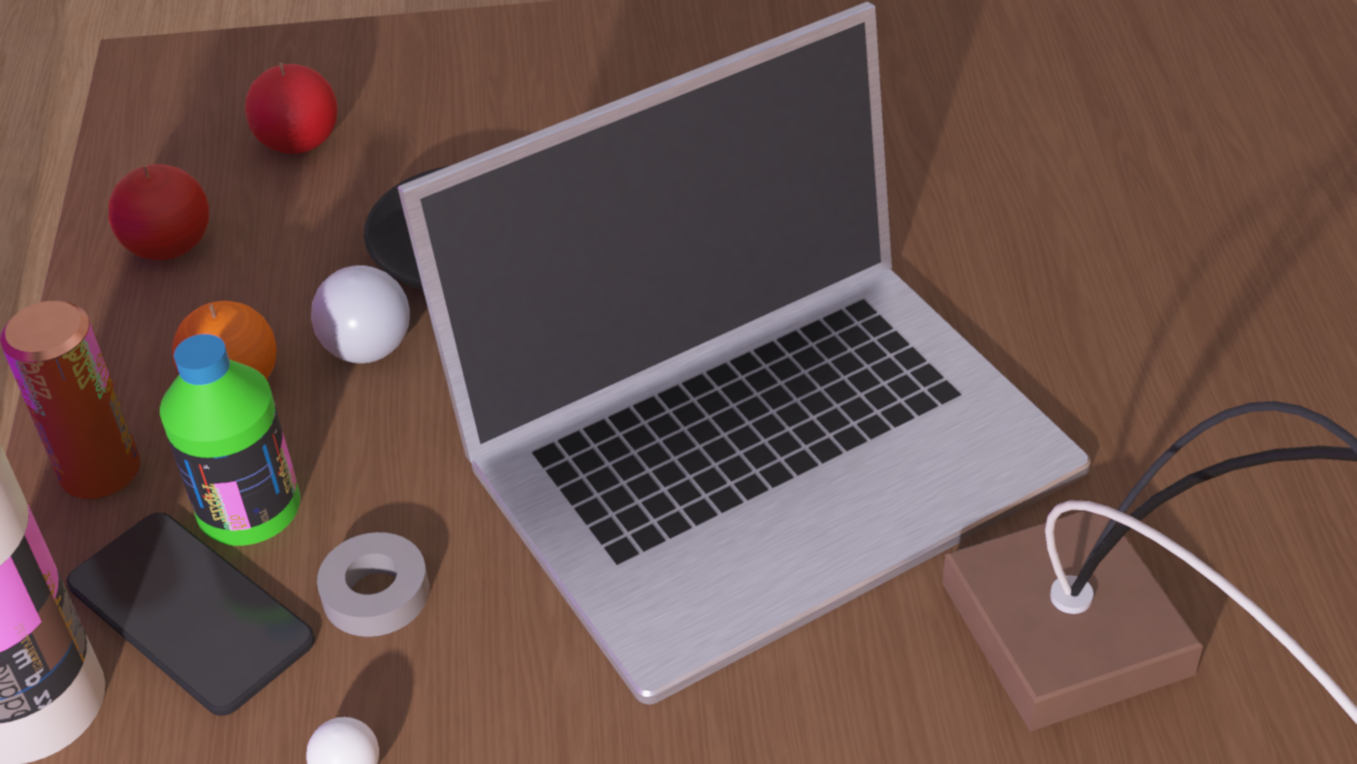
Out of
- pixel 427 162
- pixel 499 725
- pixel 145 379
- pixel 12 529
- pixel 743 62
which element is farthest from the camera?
pixel 427 162

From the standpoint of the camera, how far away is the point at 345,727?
39.70 inches

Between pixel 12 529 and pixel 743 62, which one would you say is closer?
pixel 12 529

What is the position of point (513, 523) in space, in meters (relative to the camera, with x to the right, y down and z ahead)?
(-0.104, 0.089, 1.149)

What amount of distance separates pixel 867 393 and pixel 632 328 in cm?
16.2

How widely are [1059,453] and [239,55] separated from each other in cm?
78.2

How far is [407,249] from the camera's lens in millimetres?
1340

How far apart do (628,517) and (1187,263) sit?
0.460 meters

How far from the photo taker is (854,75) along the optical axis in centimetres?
119.2

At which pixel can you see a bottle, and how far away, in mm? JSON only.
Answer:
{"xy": [229, 445], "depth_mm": 1092}

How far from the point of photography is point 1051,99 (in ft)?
4.743

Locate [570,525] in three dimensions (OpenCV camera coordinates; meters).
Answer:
(-0.068, 0.090, 1.140)

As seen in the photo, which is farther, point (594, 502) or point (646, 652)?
point (594, 502)

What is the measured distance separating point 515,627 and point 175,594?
0.211m

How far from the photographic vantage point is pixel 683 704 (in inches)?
41.61

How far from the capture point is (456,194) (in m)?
1.078

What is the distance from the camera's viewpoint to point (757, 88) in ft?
3.793

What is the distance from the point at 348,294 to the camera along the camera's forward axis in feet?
4.008
